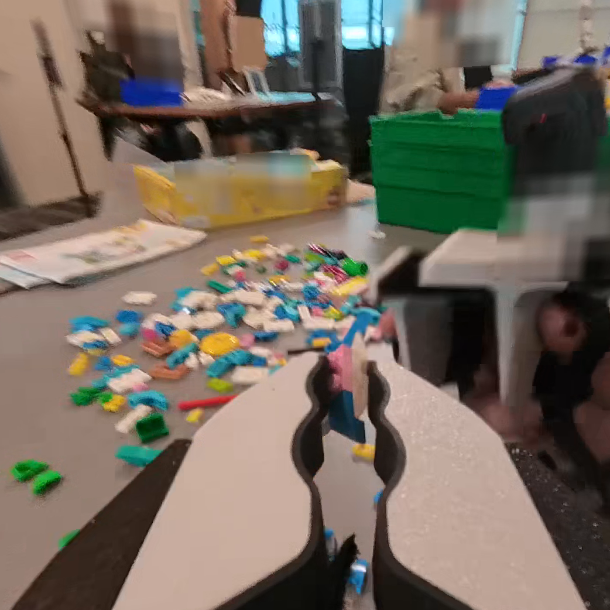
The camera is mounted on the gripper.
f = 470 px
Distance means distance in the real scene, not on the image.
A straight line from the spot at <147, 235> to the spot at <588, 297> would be 58 centimeters long.
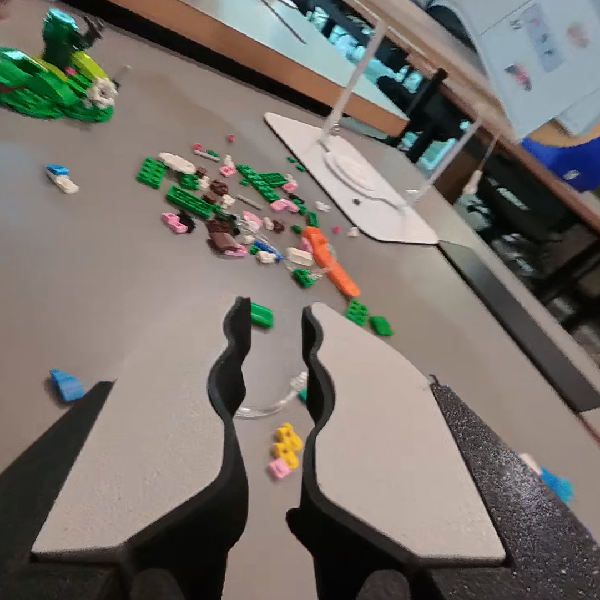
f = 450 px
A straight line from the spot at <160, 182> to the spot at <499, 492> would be 31 centimeters long.
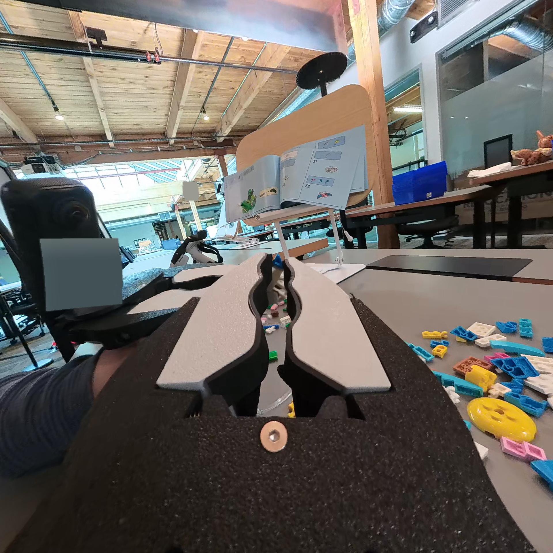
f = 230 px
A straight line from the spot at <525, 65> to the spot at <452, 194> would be 237 centimeters long.
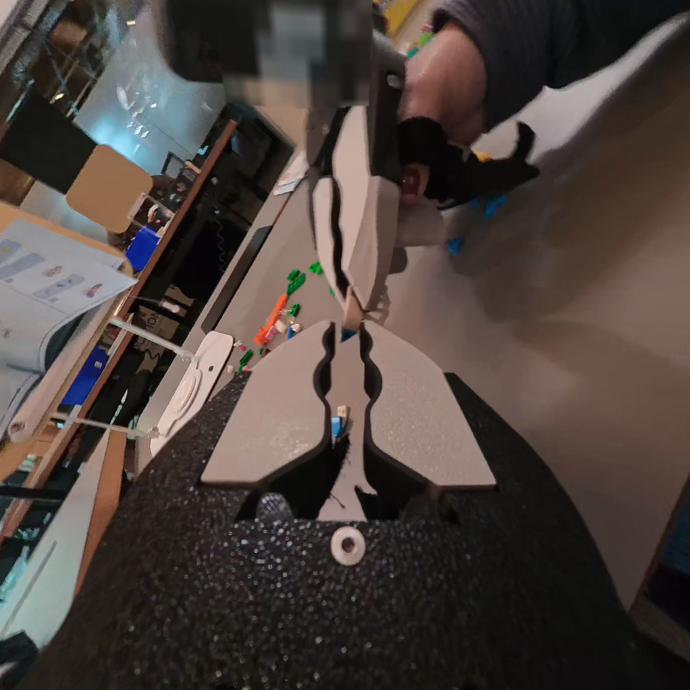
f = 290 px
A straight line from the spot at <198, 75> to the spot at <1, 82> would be 431 centimeters long.
